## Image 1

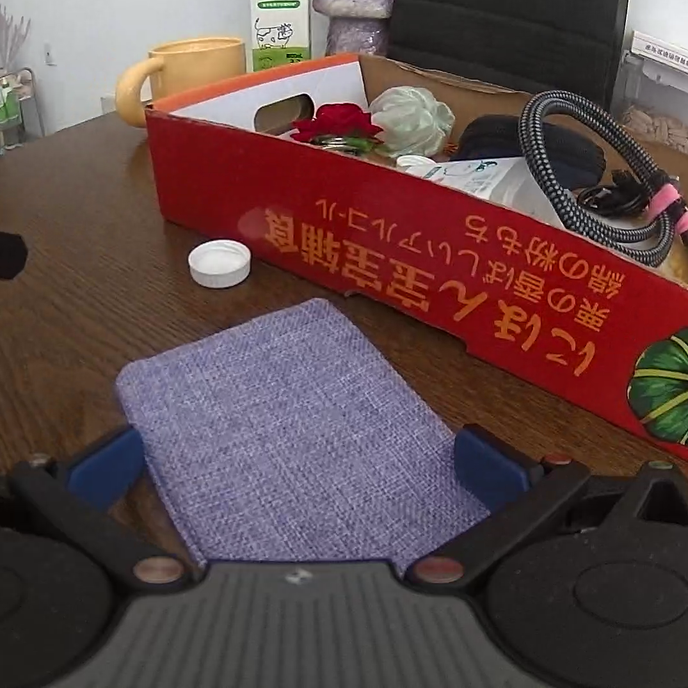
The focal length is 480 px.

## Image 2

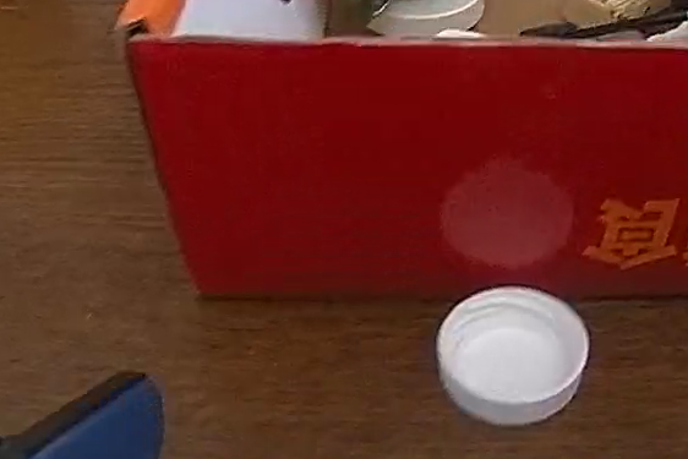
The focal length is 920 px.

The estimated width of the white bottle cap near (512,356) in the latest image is 3.1 cm.
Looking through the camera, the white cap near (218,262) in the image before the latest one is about 22.4 cm away.
